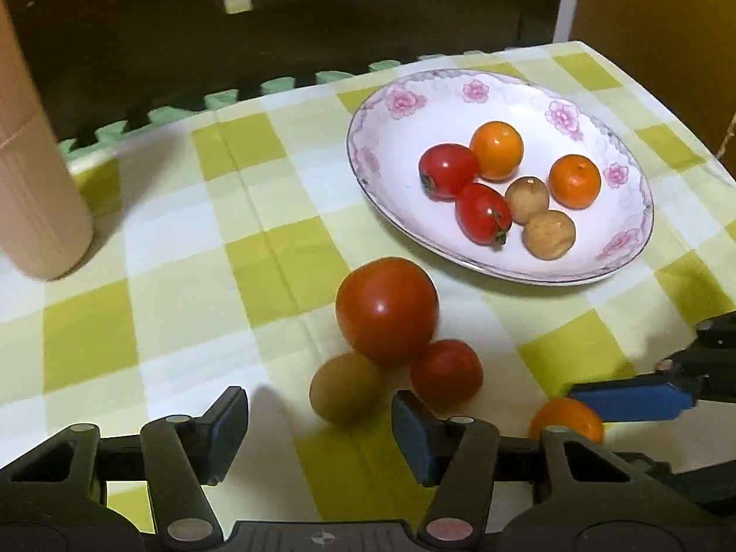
Query: Does the brown fruit stretch wider than 4 centimeters?
[A] No
[B] Yes
Result: [A] No
